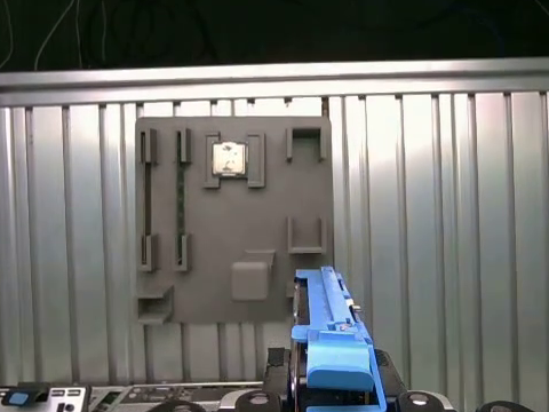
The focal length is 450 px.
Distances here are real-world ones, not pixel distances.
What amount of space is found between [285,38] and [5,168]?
0.982m

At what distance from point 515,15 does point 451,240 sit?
3.721ft

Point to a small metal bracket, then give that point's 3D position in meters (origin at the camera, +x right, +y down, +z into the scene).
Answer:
(30,407), at (-0.192, 0.159, 0.370)

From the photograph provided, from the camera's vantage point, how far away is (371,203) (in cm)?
48.6

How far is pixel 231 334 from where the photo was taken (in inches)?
19.45

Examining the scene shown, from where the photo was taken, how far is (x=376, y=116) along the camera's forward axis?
482 millimetres

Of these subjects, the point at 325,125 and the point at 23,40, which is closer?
the point at 325,125

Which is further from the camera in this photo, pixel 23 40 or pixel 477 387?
pixel 23 40

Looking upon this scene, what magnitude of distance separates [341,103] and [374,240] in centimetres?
15.3

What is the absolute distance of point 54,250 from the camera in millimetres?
502

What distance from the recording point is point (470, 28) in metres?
1.291

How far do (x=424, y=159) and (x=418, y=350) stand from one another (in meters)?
0.209

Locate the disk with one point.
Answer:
[325,332]

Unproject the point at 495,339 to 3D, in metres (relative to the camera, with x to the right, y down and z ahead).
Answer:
(0.244, 0.147, 0.484)

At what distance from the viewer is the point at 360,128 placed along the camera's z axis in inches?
19.05

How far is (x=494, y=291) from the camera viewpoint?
483mm

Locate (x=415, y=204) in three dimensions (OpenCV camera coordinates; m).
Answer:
(0.154, -0.002, 0.484)

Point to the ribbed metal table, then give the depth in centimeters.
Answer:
(509, 212), 48.0 centimeters

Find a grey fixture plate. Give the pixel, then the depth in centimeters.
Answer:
[236,216], 48.2 centimeters

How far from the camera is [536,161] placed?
0.477 m

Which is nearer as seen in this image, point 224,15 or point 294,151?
point 294,151
